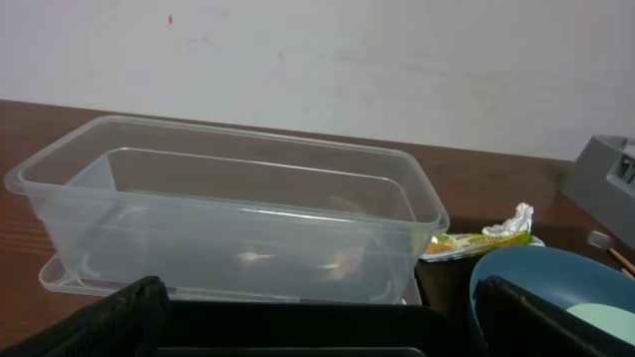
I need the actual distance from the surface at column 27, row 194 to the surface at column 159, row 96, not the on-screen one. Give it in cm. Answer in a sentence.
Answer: The actual distance between the surface at column 27, row 194 and the surface at column 159, row 96 is close to 39.8 cm.
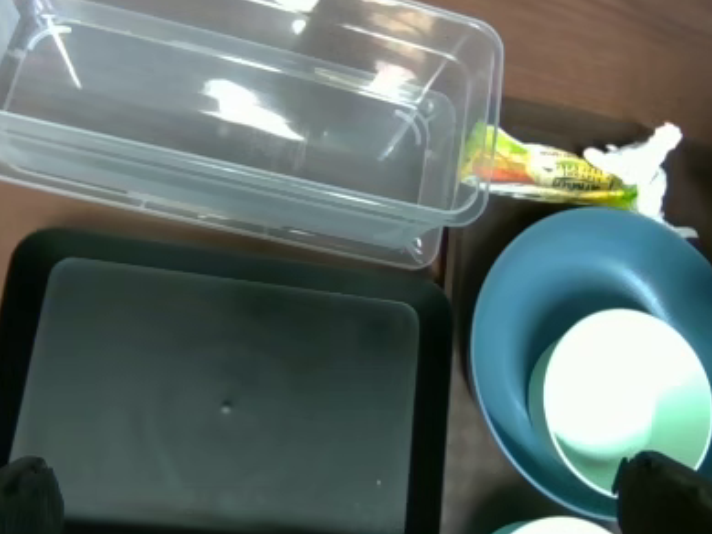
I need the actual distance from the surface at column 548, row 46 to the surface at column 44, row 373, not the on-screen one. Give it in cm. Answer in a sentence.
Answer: The actual distance between the surface at column 548, row 46 and the surface at column 44, row 373 is close to 44.9 cm.
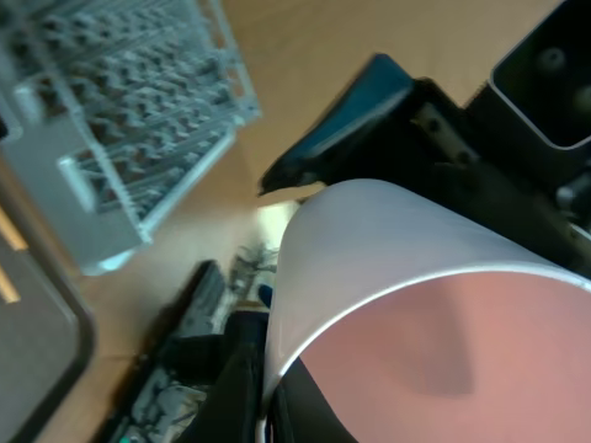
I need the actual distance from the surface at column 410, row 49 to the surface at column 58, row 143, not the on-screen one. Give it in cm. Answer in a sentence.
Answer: The actual distance between the surface at column 410, row 49 and the surface at column 58, row 143 is close to 67.8 cm.
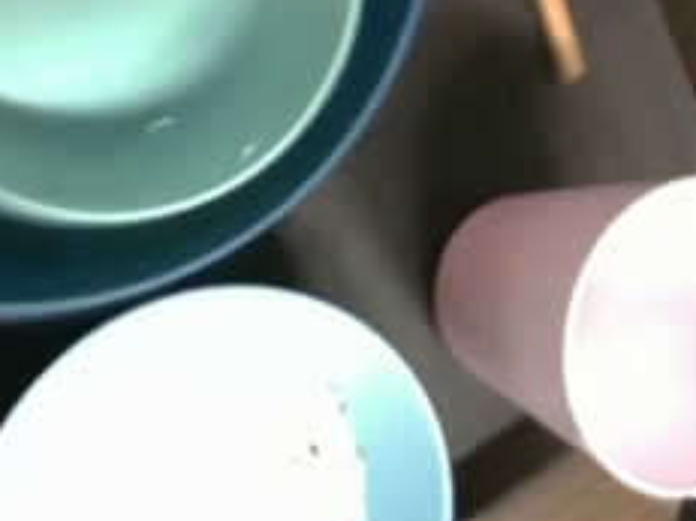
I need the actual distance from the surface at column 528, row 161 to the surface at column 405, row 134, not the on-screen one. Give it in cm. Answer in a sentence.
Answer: The actual distance between the surface at column 528, row 161 and the surface at column 405, row 134 is close to 4.4 cm.
